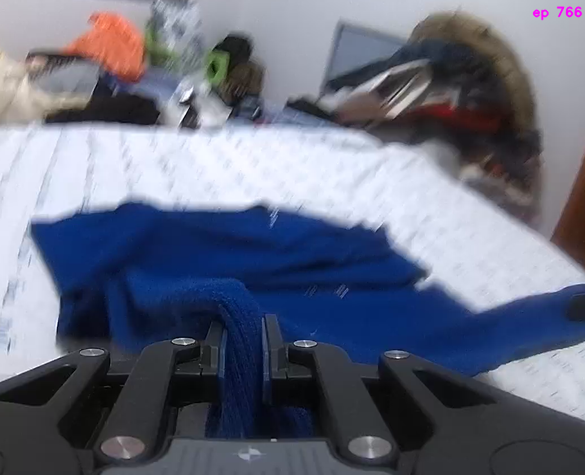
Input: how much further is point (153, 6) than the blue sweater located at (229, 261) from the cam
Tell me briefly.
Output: Point (153, 6) is farther by 1812 mm.
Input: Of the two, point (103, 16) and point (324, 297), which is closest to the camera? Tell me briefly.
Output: Point (324, 297) is the nearer one.
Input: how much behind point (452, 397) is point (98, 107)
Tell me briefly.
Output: The gap is 788 mm.
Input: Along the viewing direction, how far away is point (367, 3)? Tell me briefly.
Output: Maybe 2400 mm.
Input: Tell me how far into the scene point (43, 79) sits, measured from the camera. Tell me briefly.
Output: 932 mm, roughly.
